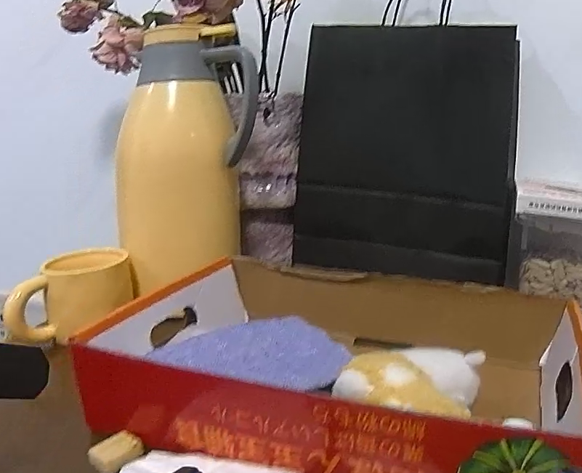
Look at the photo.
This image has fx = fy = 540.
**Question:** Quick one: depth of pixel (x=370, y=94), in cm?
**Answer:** 61.5 centimeters.

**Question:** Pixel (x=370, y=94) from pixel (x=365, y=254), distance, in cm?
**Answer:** 19.1 centimeters.

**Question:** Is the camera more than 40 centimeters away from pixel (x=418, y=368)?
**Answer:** No.

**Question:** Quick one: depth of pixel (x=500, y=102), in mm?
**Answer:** 538 millimeters.

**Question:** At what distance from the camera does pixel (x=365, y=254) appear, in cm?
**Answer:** 64.4 centimeters.

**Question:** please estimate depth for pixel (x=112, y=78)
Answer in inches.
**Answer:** 36.3 inches.

